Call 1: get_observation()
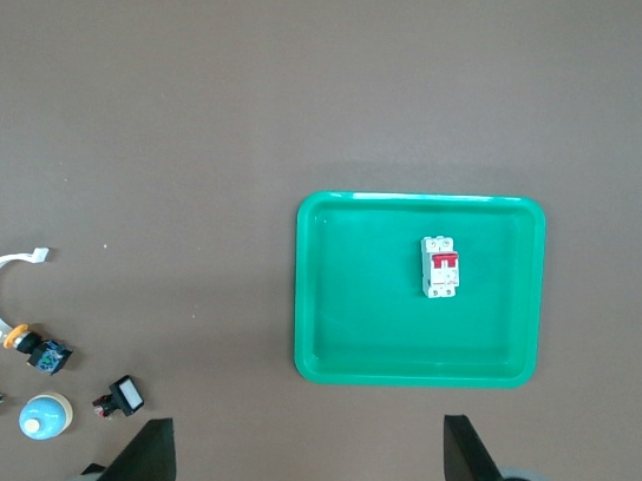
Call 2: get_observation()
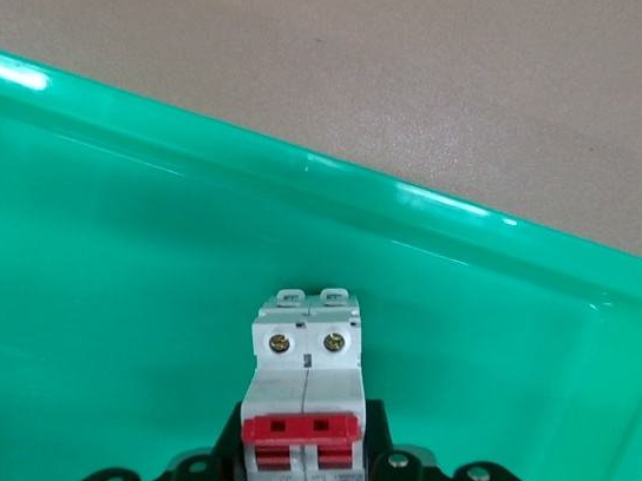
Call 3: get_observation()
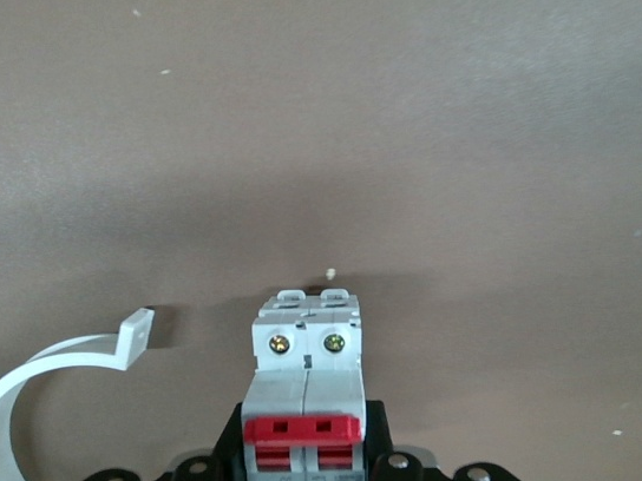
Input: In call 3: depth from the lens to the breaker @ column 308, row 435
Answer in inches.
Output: 5.0 inches
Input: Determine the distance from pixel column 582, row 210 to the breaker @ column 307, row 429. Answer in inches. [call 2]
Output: 5.6 inches
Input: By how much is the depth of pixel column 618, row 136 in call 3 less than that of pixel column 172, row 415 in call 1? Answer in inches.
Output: 19.1 inches
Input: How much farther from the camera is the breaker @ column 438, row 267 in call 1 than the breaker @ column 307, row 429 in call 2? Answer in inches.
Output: 17.3 inches
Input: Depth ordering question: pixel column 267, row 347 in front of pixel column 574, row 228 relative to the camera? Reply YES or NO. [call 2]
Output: YES
